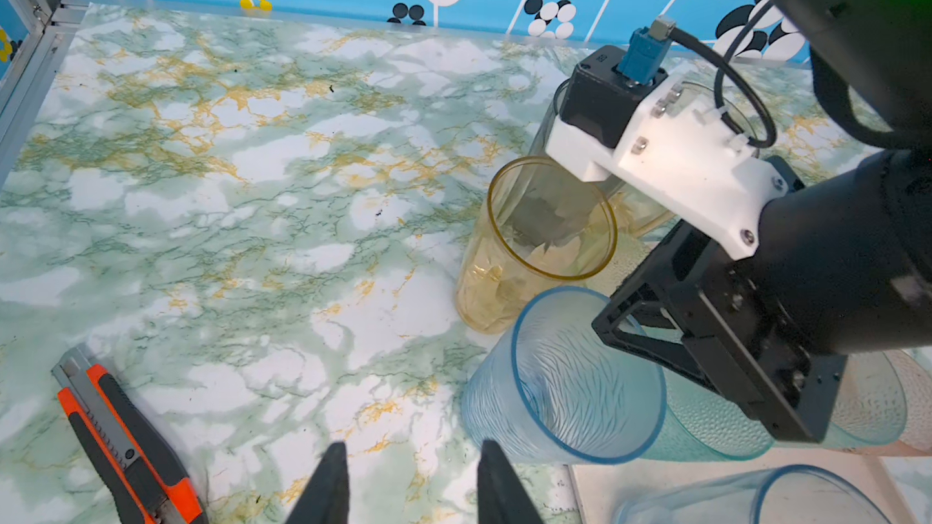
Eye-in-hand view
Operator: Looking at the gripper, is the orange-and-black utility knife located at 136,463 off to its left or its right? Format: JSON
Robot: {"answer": "left"}
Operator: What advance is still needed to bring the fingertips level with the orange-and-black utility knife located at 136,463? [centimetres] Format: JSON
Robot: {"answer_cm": 12.0}
